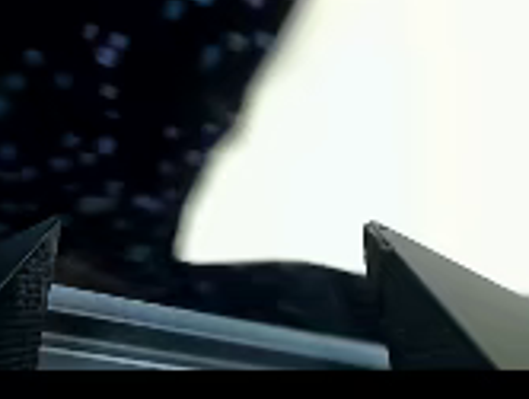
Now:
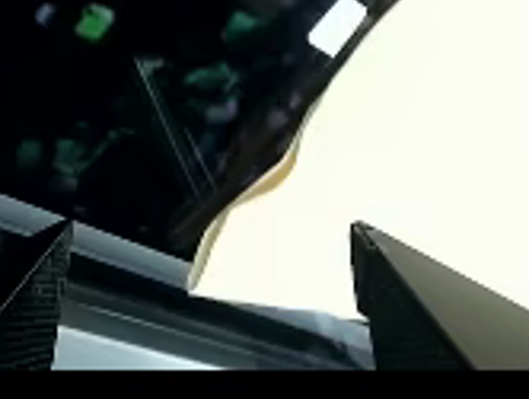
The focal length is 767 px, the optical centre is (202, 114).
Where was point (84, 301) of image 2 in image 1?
[87, 351]
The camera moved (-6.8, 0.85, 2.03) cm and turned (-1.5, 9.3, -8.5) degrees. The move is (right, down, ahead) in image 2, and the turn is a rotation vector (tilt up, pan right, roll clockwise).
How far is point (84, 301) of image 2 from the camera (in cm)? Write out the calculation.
Same point in image 1: (87, 351)
Lens distortion: small
Corrected for the turn = (87, 351) rotated by (1.5, -9.3, 8.5) degrees = (-77, 309)
Shift in x = -77 − 84 = -161 px
Pixels from centre = -77 − 202 = -279 px
Depth = (focal length × move right − pixels from centre × move ahead) ÷ shift = (767 × (-6.8) − (-279) × 2.03) ÷ (-161) = (-5215.6 − (-566.37)) ÷ (-161) = -4649.23 ÷ (-161) = 28.9 cm
